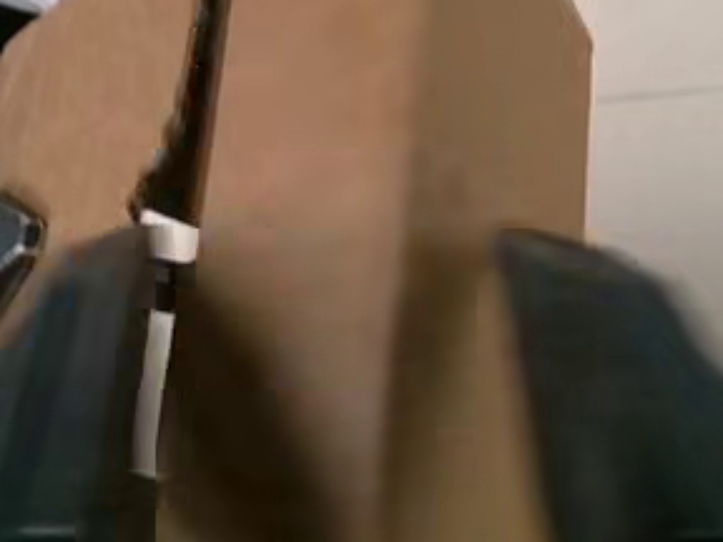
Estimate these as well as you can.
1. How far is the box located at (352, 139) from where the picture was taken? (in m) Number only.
0.098
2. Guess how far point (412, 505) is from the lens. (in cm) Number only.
9.1
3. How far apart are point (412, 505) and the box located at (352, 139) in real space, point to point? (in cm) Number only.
3.5
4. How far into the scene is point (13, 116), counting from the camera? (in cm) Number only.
15.7
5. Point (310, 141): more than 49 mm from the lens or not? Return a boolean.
true
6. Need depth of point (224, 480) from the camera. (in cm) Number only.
9.8
